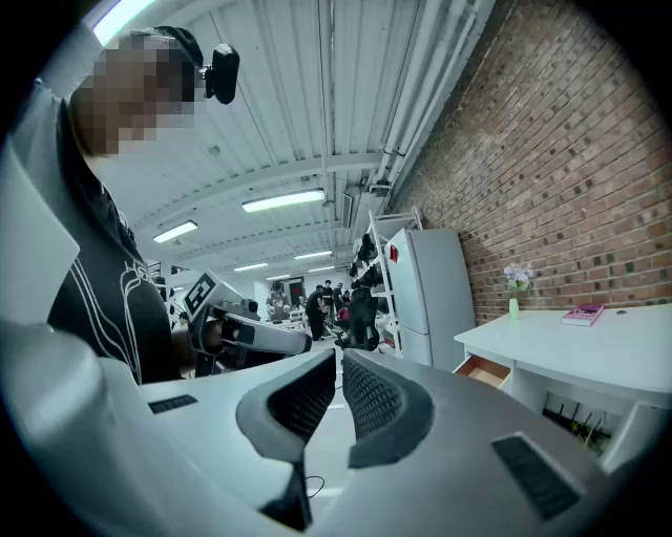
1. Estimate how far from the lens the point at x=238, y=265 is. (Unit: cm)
~436.3 cm.
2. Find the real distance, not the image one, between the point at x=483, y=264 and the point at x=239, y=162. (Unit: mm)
~3038 mm.
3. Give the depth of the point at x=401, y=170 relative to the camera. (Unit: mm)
~2063 mm.
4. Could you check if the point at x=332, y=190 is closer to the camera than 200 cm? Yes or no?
No.
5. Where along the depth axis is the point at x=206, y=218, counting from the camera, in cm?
~257.6 cm.
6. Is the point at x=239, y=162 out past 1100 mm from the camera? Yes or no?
Yes.
